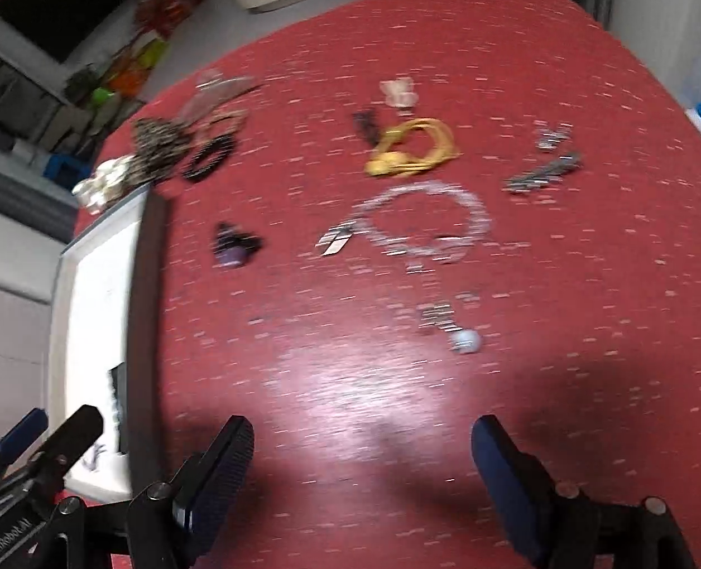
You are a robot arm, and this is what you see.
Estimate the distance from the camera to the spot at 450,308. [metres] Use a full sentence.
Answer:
The spot at 450,308 has a depth from the camera of 0.190m.
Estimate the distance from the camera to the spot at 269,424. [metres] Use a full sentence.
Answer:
The spot at 269,424 has a depth from the camera of 0.202m.
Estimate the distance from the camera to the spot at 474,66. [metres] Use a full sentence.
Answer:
The spot at 474,66 has a depth from the camera of 0.252m.
